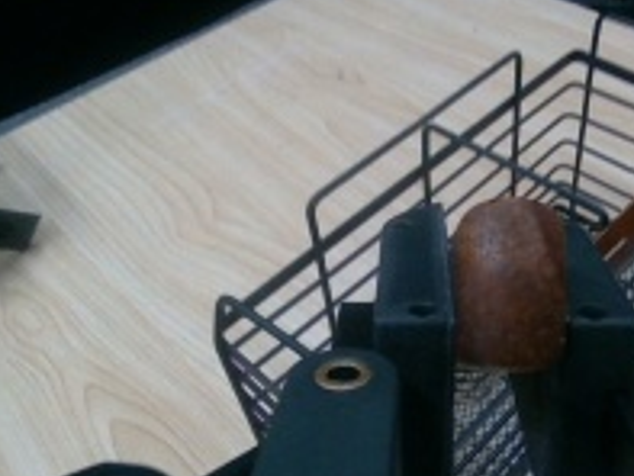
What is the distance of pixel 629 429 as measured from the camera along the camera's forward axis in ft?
0.237

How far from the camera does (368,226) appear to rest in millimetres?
427

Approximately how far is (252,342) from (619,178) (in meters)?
0.245

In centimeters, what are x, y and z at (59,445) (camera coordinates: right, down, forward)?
(-12.3, 10.0, 35.6)

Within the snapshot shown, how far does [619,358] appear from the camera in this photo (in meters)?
0.074

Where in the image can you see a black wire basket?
(371,249)

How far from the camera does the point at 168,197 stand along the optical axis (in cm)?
47.2

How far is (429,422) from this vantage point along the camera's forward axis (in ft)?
0.258

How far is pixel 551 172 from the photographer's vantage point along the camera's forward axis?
16.74 inches

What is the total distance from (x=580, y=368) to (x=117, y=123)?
50.7 centimetres

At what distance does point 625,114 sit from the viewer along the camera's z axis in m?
0.464

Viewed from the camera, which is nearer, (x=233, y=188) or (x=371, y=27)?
(x=233, y=188)

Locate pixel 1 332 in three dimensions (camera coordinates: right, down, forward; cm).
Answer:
(-17.3, 5.3, 41.3)

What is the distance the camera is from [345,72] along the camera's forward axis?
1.795 ft

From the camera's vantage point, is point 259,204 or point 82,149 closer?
point 259,204

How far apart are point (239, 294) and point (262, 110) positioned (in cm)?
17.5

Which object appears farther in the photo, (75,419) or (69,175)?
(69,175)

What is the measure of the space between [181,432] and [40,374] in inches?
3.61
